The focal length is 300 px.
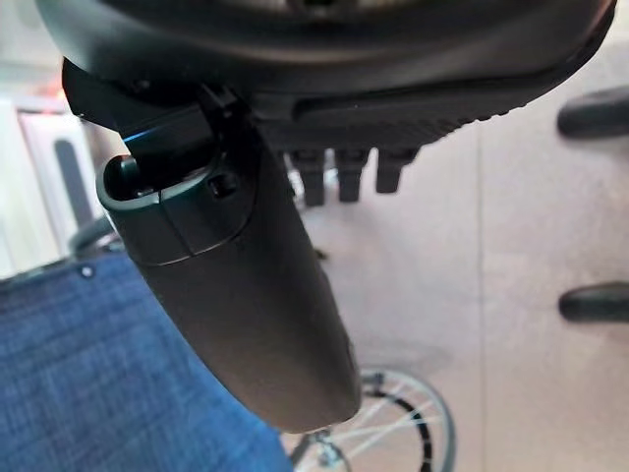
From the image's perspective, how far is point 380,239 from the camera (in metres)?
0.674

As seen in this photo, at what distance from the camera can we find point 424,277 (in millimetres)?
647

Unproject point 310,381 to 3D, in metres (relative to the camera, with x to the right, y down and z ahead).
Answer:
(-0.001, 0.036, 0.079)

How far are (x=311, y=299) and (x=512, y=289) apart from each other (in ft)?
2.088

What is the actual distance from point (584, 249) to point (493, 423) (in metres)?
0.397

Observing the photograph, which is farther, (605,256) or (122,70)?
(605,256)

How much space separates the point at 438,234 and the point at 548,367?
1.058 ft

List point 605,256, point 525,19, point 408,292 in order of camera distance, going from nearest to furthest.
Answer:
point 525,19 < point 605,256 < point 408,292

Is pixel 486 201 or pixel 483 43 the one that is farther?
pixel 486 201

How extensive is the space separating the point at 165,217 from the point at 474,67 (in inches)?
2.28

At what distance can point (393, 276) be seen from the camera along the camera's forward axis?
2.207 feet

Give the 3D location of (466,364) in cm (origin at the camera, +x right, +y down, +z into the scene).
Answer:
(32.5, 25.2, 63.3)

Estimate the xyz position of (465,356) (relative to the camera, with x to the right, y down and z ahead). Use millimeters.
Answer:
(322, 235, 632)

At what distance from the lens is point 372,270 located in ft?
2.279

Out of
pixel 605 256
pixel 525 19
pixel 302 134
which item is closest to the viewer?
pixel 525 19

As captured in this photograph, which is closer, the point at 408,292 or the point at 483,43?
the point at 483,43

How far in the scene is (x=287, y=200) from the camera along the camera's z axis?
0.062 m

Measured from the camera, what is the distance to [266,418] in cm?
9.4

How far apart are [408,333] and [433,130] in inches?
26.48

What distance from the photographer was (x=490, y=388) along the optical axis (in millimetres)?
622

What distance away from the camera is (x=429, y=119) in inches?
2.42

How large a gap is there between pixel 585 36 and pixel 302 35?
0.042m

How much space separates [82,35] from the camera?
0.043 meters
